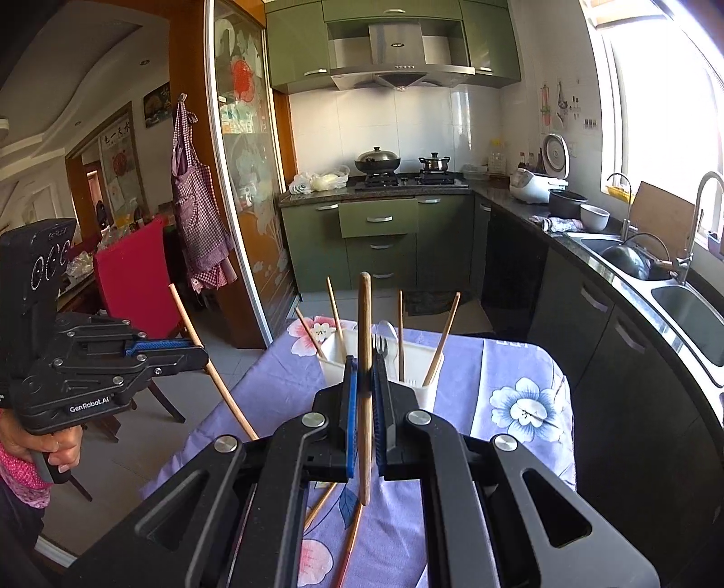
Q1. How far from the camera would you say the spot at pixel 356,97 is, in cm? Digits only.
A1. 176.9

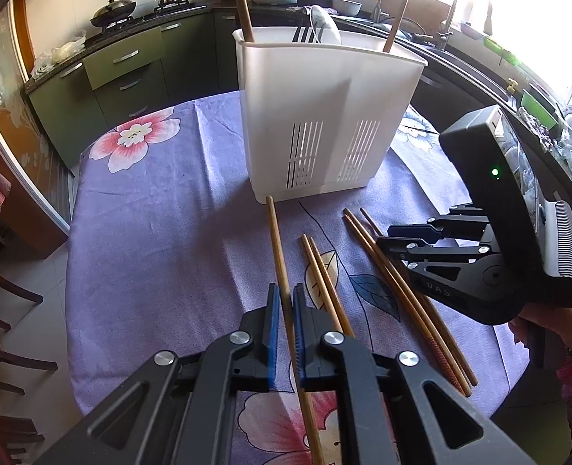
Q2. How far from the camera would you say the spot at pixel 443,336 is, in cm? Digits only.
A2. 17.0

